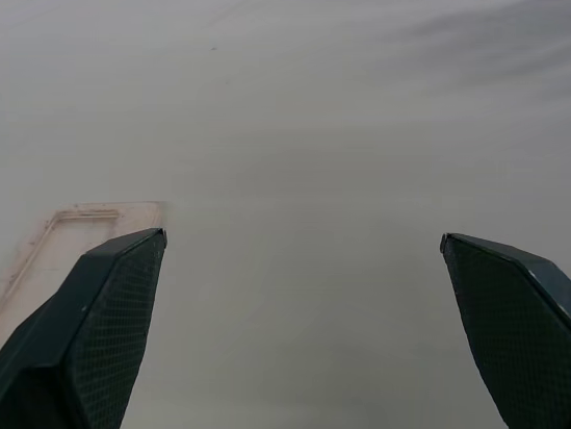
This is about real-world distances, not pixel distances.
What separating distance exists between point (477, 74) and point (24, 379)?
0.878ft

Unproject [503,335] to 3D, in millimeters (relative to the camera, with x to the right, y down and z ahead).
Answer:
(41, 23, 76)

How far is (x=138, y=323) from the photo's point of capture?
8.1cm

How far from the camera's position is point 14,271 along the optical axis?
17.6 centimetres

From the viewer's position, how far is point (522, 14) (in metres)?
0.303

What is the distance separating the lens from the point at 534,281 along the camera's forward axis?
2.72 inches

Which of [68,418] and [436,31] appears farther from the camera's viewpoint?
[436,31]

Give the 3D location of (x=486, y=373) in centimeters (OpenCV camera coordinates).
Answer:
(4.0, 3.2, 8.3)

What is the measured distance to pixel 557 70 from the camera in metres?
0.246

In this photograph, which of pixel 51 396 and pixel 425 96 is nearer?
pixel 51 396

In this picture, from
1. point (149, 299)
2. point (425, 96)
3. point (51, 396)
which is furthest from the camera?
point (425, 96)

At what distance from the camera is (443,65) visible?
263mm

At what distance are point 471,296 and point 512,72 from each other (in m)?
0.209

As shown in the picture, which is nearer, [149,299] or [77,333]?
[77,333]

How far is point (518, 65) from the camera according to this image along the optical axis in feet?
0.822

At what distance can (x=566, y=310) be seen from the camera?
6.3 cm

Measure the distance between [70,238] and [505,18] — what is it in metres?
0.323

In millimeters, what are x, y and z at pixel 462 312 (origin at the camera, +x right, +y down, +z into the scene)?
(41, 23, 96)

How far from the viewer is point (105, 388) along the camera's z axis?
0.066 metres

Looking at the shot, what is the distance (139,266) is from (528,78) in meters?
0.248

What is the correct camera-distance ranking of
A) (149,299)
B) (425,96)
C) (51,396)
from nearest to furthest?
(51,396), (149,299), (425,96)

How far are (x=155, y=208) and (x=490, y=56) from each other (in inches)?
9.00
